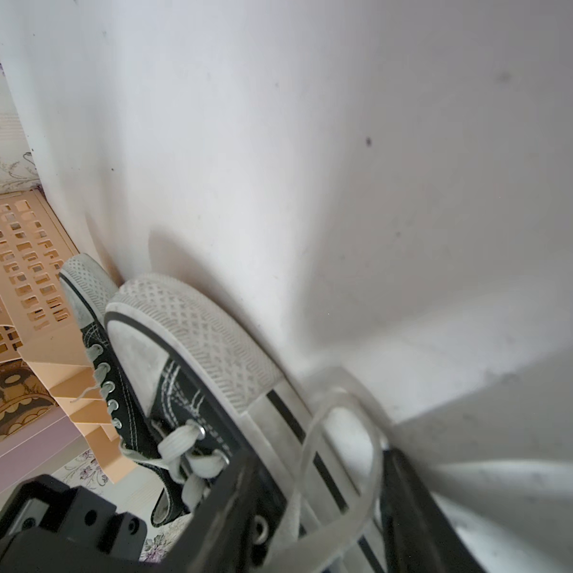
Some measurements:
How far does the shoe at (206, 383) sit to either side of the jaws? (in cm)
left by 4.0
Along the tool's pointing axis, how far past the tip is the shoe at (206, 383)? (in cm) Number only.
2.9
